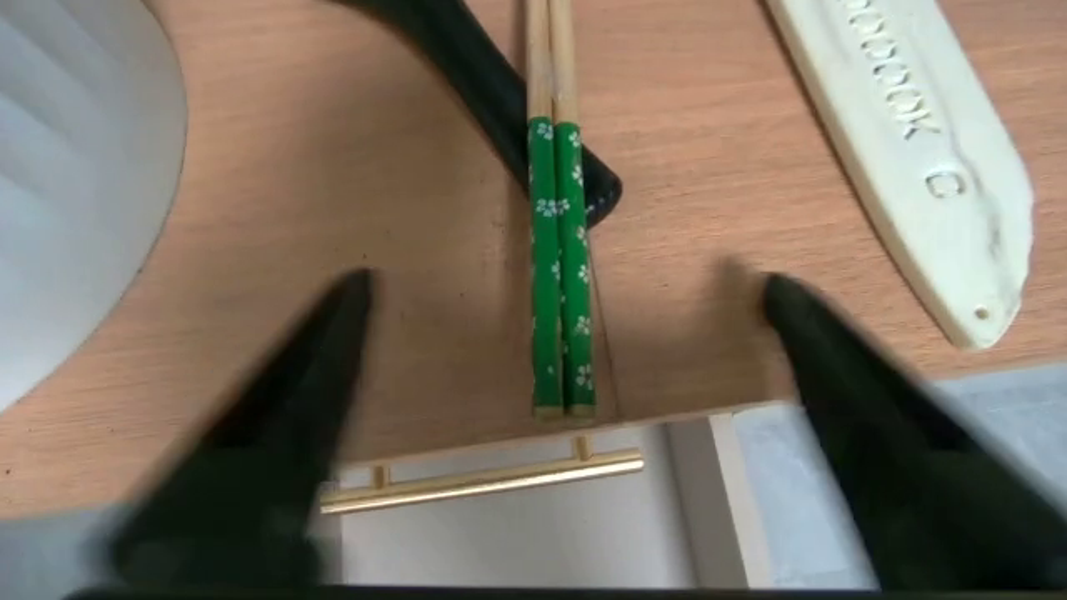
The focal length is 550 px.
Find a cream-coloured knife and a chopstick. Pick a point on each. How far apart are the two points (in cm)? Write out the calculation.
Cream-coloured knife: pixel (927, 155), depth ≈ 14.6 cm
Chopstick: pixel (539, 42), depth ≈ 15.5 cm
Gap in the image plane ≈ 11.0 cm
Depth gap = 15.5 - 14.6 = 0.9 cm
Straight-line distance = √(gap in the image plane² + depth gap²) = √(11.0² + 0.9²) = 11.0 cm
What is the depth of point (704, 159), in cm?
15.4
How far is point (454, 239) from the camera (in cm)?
15.0
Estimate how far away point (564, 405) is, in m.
0.12
